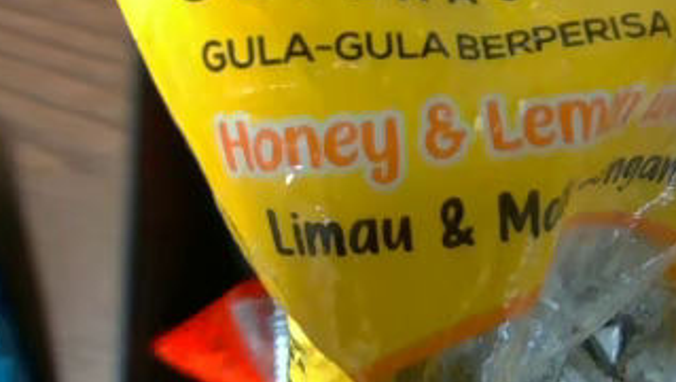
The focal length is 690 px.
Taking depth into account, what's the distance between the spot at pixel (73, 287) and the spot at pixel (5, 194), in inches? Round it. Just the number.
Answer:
2
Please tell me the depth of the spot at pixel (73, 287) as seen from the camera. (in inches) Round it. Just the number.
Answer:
12
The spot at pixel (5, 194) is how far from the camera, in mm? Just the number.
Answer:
311
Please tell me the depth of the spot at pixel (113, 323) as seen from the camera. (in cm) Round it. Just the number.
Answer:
30
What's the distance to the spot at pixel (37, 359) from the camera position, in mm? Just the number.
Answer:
315
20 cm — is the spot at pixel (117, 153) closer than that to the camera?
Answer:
nope
